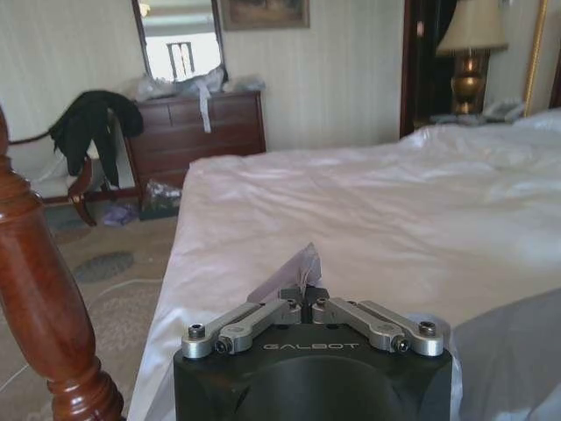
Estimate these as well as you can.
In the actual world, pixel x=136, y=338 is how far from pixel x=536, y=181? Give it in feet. 5.0
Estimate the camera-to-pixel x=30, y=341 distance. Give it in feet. 1.6
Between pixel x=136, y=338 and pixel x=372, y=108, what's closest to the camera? pixel x=136, y=338
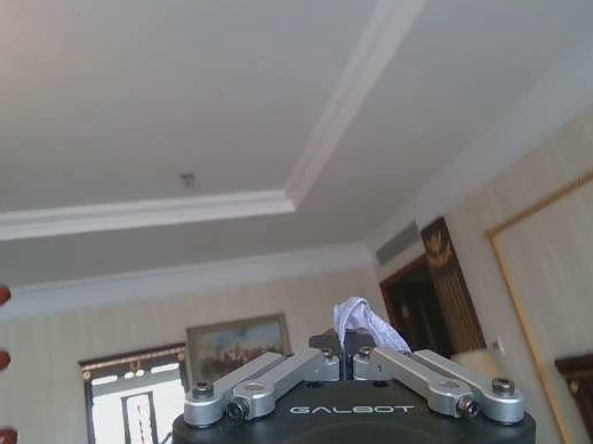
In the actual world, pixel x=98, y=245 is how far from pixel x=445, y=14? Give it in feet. 8.0
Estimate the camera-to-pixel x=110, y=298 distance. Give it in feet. 11.6
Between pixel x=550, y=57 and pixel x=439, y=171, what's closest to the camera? pixel x=550, y=57
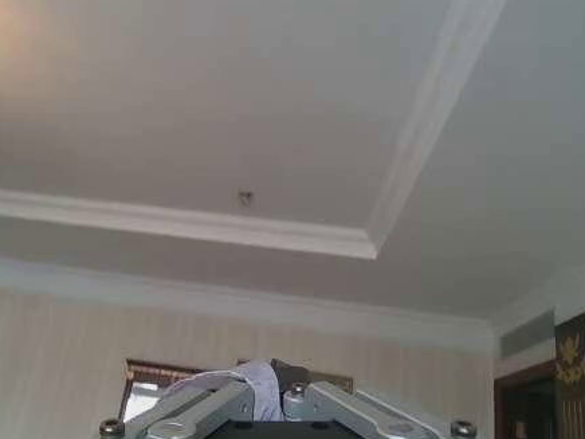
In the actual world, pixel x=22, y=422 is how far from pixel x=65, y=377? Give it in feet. 1.4
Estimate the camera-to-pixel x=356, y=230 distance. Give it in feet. 9.7
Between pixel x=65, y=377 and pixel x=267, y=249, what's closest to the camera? pixel x=267, y=249
